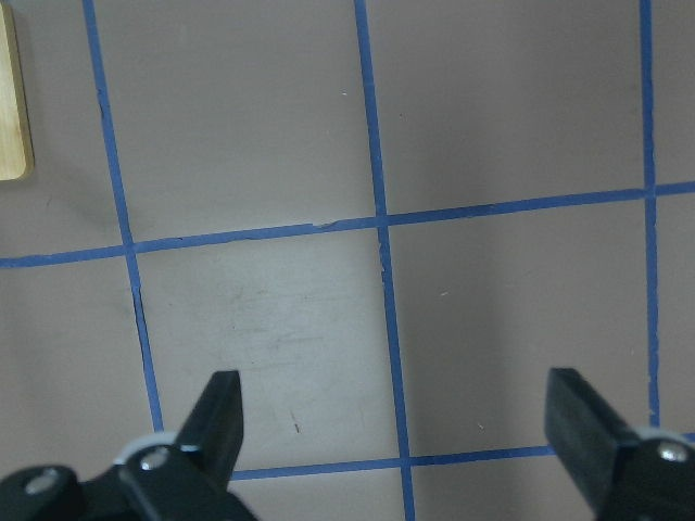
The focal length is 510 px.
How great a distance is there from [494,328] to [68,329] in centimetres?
40.6

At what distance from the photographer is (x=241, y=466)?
503mm

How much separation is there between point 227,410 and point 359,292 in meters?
0.347

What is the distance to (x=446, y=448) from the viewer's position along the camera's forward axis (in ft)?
1.612

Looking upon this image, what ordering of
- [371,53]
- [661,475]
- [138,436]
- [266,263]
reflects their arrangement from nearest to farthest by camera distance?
[661,475]
[371,53]
[266,263]
[138,436]

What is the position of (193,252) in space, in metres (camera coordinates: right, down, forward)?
(-0.152, -0.006, 0.474)

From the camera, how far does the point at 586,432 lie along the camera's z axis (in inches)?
4.66

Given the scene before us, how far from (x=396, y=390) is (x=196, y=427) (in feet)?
1.280

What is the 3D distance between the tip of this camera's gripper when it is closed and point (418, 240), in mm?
313

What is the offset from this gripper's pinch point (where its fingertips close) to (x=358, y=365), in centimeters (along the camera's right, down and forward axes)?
(-0.9, 6.3, 32.4)

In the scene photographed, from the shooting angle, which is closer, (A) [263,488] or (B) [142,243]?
(B) [142,243]

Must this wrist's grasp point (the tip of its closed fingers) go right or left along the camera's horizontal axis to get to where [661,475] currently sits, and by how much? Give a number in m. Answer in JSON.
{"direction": "right", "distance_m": 0.044}

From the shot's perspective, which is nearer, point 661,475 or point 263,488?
point 661,475

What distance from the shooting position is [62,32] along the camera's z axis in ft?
1.476

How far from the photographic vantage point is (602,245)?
457mm

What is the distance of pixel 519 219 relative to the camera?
457 mm

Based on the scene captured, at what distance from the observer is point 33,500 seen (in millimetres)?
87

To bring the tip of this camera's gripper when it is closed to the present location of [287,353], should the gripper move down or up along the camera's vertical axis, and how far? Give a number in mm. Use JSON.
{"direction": "down", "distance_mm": 52}

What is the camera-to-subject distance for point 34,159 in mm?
467

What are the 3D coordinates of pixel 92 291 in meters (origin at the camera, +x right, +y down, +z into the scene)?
(-0.251, 0.031, 0.483)

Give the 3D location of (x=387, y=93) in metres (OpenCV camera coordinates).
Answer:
(0.027, -0.145, 0.446)

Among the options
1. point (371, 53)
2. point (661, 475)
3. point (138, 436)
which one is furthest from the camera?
point (138, 436)

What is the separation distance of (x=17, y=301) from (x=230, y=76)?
11.70 inches

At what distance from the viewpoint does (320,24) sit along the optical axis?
0.440 m

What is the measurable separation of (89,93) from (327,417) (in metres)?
0.371

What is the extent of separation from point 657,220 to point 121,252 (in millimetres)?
491
